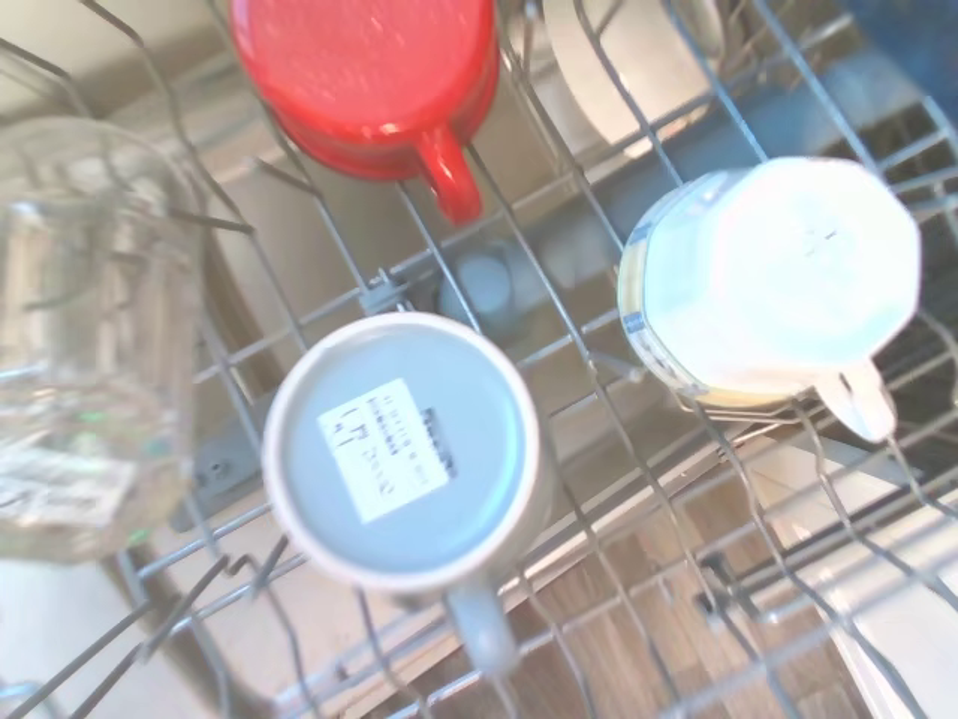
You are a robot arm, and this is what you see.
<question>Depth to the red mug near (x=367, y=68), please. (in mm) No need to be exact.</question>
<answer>279 millimeters</answer>
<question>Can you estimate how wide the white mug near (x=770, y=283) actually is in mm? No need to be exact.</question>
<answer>102 millimeters</answer>
